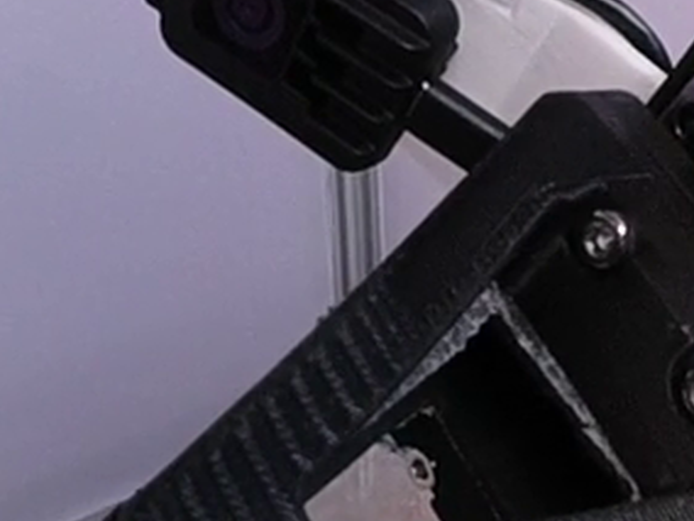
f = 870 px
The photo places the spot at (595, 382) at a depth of 3.9 inches.
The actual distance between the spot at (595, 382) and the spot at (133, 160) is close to 20.3 inches.
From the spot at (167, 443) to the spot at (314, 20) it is 22.0 inches.
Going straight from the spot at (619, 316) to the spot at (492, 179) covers 0.8 inches.
